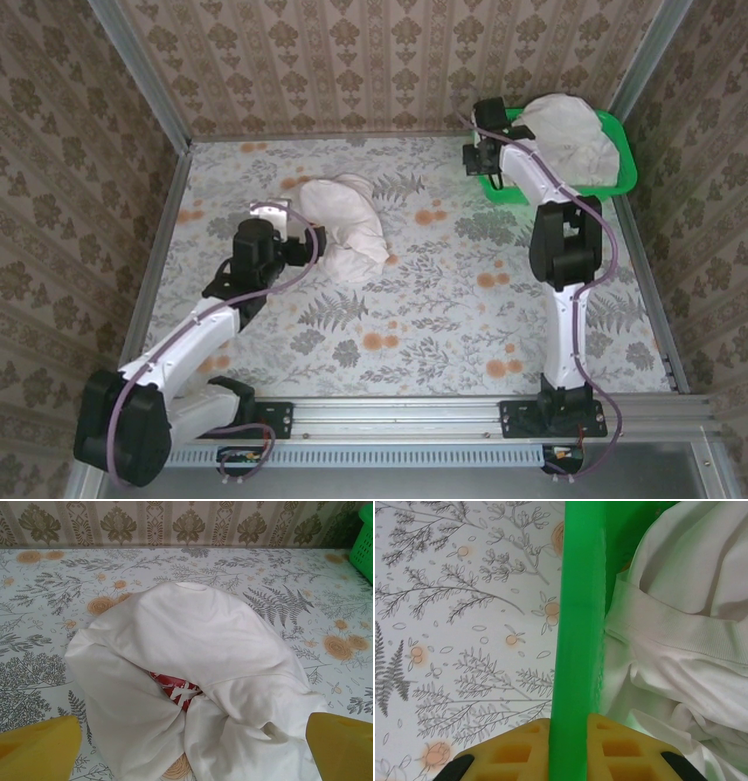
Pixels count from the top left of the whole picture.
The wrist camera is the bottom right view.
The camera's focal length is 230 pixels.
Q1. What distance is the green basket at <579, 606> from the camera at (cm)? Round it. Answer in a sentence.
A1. Seen from the camera, the green basket at <579, 606> lies at a depth of 10 centimeters.

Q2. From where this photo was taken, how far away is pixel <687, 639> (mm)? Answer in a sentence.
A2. The estimated depth of pixel <687, 639> from the camera is 141 millimeters.

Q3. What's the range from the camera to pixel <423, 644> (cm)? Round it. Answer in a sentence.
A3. Relative to the camera, pixel <423, 644> sits at a depth of 19 centimeters.

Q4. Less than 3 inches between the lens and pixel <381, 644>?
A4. No.

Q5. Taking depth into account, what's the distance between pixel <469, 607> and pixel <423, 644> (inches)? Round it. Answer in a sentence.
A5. The direct distance between pixel <469, 607> and pixel <423, 644> works out to 2 inches.

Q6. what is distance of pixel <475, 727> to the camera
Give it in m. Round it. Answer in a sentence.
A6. The depth of pixel <475, 727> is 0.18 meters.

